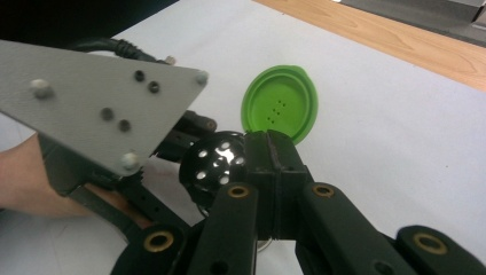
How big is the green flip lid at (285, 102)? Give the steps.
Physical size ≈ 3.2 cm
Edge pixels: (245, 92), (316, 110)
Apparent size = √((316 − 245)² + (110 − 92)²) = 73 px
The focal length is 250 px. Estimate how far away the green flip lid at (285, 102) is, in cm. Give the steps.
Depth = focal length × physical size / apparent size = 250 × 3.2 / 73 = 11.0 cm
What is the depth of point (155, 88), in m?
0.102
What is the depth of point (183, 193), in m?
0.229
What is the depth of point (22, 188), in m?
0.161
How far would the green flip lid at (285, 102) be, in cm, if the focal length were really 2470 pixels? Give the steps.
Depth = focal length × physical size / apparent size = 2470 × 3.2 / 73 = 108.3 cm
